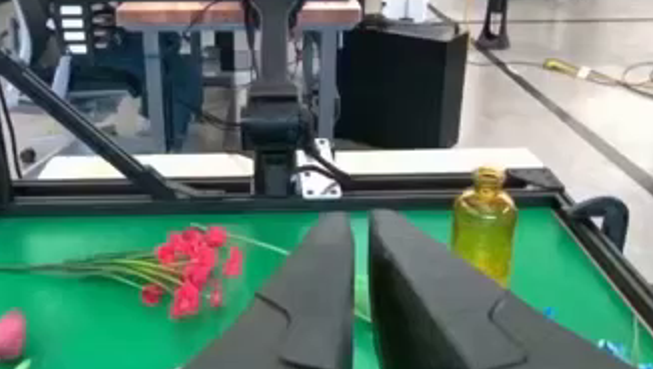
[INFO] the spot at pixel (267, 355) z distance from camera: 6.2 cm
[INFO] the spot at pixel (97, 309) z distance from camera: 66.1 cm
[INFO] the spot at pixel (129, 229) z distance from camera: 80.3 cm
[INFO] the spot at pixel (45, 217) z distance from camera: 82.4 cm
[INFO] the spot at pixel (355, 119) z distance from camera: 288.9 cm
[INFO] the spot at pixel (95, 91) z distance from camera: 231.4 cm
